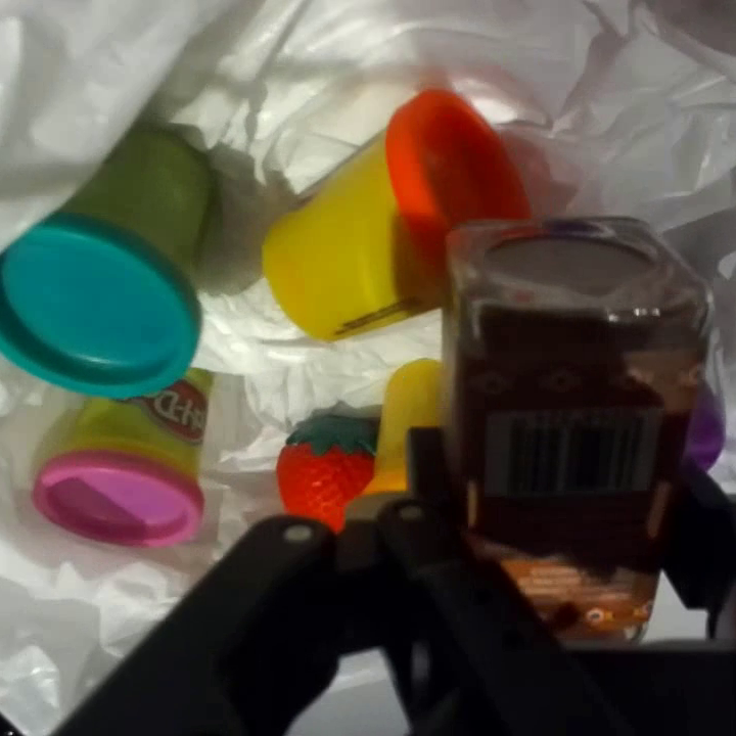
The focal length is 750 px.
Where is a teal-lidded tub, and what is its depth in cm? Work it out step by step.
Location: (90, 306)
Opposite edges: (27, 372), (214, 201)
Apparent span = √((214 − 27)² + (372 − 201)²) = 253 px
Actual span ≈ 6.1 cm
Distance from the camera = focal length × actual span / apparent span = 750 × 6.1 / 253 = 18.1 cm
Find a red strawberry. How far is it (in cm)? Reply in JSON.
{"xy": [324, 475], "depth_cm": 24.8}
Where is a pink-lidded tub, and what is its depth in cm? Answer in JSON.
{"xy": [123, 496], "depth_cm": 22.8}
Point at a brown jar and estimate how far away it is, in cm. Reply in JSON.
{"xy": [566, 357], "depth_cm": 11.9}
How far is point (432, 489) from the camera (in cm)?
13.7
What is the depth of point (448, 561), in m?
0.106
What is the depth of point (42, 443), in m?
0.225
